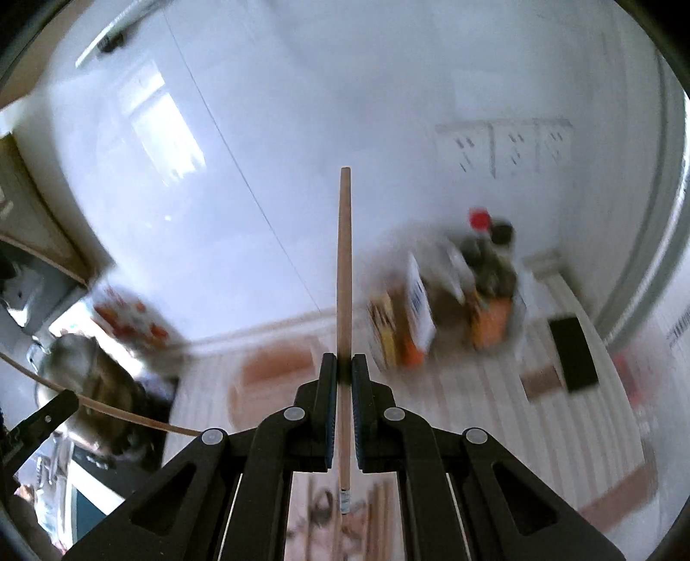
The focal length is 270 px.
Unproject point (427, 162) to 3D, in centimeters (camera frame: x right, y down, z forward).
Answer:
(11.3, -17.7, 31.7)

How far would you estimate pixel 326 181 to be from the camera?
336 millimetres

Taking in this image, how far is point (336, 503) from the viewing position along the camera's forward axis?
31.6cm

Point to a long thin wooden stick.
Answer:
[345, 267]

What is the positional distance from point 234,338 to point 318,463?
1.874ft

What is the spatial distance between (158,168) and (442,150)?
1.315 ft

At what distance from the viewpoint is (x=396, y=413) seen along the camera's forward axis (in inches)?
3.07

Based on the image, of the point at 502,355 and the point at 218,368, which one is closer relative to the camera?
the point at 502,355

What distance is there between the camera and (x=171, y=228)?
36.3 cm

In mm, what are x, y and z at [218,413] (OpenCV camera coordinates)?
(-268, 256, 485)

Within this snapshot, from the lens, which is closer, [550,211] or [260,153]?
[260,153]

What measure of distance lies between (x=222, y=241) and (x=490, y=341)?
453 mm

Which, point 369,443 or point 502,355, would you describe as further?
point 502,355

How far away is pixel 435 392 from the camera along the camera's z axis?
39.6cm

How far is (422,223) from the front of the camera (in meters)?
0.39

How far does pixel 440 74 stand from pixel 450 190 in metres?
0.17

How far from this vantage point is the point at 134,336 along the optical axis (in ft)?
1.91

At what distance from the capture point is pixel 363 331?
525mm
